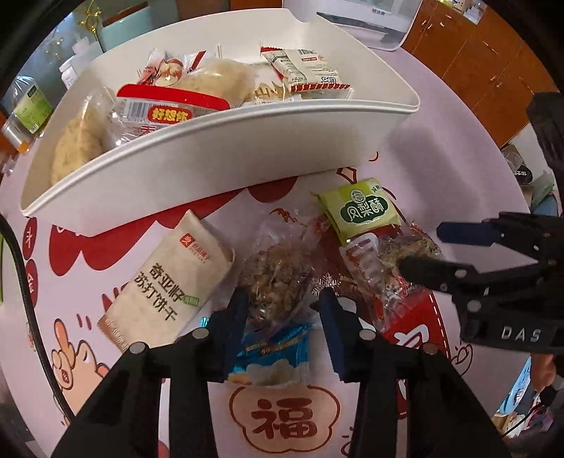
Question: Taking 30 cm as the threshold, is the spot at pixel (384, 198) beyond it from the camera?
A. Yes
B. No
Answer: B.

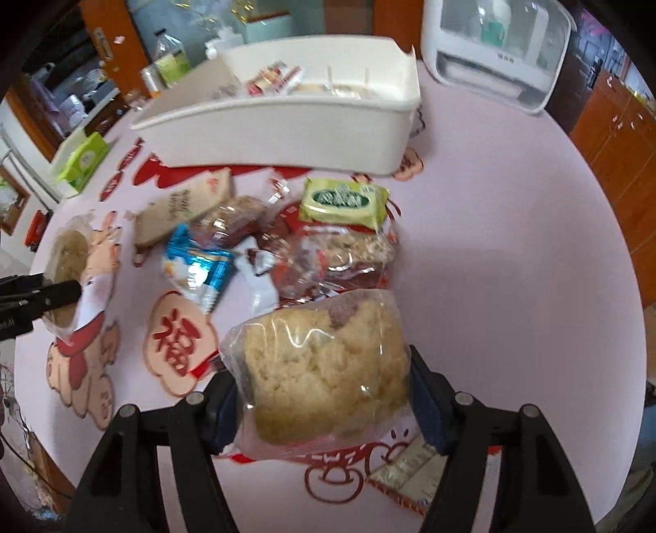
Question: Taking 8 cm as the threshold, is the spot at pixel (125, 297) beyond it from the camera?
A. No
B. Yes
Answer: B.

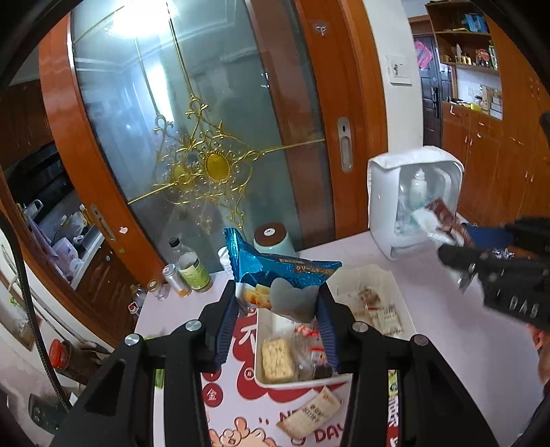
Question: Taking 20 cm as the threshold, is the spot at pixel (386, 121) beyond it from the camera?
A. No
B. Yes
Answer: B.

